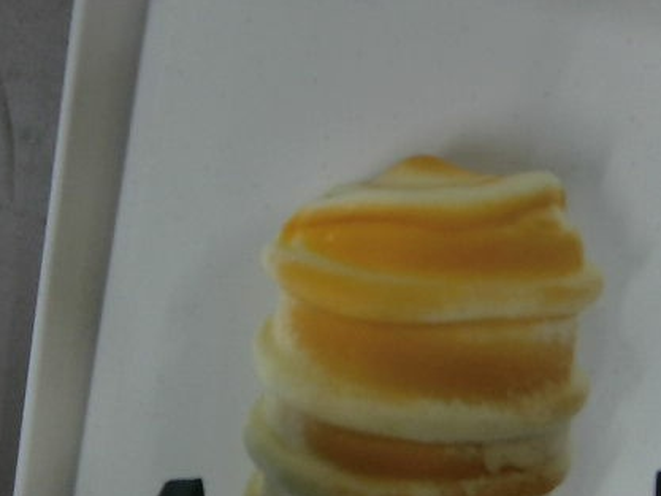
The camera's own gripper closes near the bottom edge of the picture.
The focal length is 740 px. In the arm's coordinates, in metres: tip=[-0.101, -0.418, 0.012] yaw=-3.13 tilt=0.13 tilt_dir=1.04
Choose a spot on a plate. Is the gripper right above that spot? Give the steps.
Plate: at (301, 18)
Going straight down, the gripper lands at: (425, 490)
Offset right in the image ≈ -0.026 m
Offset up in the image ≈ 0.100 m
Image right, in the arm's axes = (cos(yaw), sin(yaw)) = (cos(-3.13), sin(-3.13)) = (-1.000, -0.012)
Image up, in the arm's axes = (-sin(yaw), cos(yaw)) = (0.012, -1.000)
Move = offset right × image right + offset up × image up = -0.026 × (-1.000, -0.012) + 0.100 × (0.012, -1.000) = (0.027, -0.100) m
New position = tip + move = (-0.101, -0.418) + (0.027, -0.100) = (-0.074, -0.518) m
Distance to move = √(0.027² + (-0.100)²) = 0.104 m
Lined up (within 0.02 m)? 0.104 ≥ 0.02, so no
